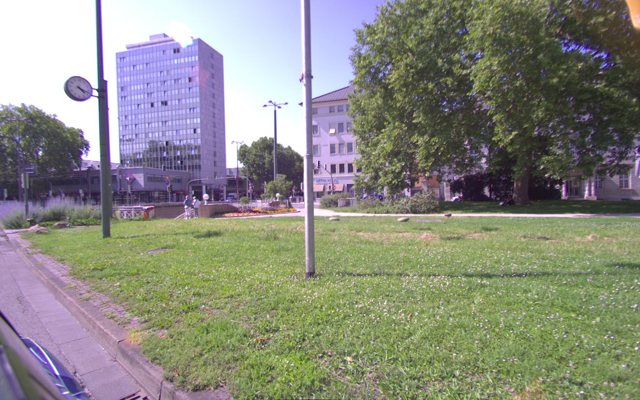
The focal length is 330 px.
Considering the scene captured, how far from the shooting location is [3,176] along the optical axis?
69119mm

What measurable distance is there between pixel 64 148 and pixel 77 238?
73.6 m

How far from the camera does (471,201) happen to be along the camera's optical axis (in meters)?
33.6

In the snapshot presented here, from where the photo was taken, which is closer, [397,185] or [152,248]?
[152,248]

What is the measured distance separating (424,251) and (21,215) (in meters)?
21.8

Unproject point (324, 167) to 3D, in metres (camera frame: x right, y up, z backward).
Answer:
(1.84, 5.73, -62.34)

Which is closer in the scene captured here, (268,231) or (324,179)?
(268,231)

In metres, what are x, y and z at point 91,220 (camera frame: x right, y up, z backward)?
(-12.62, -1.18, -18.81)

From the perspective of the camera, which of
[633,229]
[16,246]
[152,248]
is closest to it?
[152,248]

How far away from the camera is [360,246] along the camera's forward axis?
276 inches

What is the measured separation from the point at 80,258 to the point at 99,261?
2.58 feet

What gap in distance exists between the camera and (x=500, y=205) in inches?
1087

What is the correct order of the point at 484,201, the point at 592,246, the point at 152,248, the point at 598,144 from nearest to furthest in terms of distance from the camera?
the point at 592,246, the point at 152,248, the point at 598,144, the point at 484,201

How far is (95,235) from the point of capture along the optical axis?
11739 mm

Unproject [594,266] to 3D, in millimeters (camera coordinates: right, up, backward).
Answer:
(4200, -992, -5005)

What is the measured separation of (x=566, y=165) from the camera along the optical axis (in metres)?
18.3

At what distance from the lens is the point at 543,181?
33.2 m

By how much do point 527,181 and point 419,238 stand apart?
2411 cm

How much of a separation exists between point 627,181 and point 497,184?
1225 inches

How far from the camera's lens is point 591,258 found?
550 cm

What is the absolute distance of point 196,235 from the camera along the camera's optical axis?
9.72m

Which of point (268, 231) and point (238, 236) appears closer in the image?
point (238, 236)

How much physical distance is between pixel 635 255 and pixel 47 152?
319 feet
